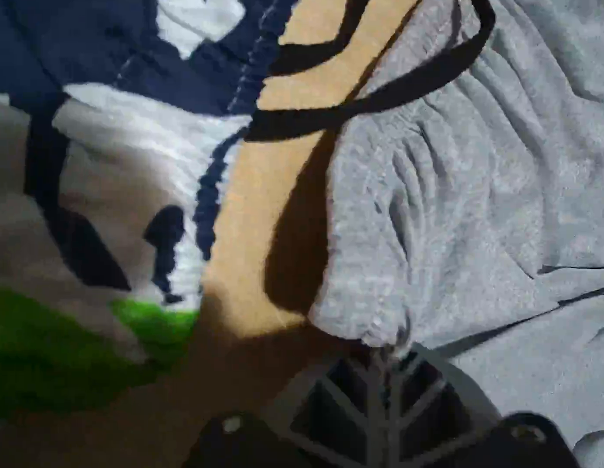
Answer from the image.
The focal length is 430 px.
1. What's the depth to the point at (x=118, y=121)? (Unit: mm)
The point at (x=118, y=121) sits about 78mm away.
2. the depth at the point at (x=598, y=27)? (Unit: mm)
The depth is 195mm.
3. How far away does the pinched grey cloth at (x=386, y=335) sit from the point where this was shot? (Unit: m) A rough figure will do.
It's 0.11m away.
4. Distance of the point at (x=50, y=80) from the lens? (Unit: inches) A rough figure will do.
About 3in.
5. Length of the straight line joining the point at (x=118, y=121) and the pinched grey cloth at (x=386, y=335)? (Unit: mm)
Straight line: 79mm.
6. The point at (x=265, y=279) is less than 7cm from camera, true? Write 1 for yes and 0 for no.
0
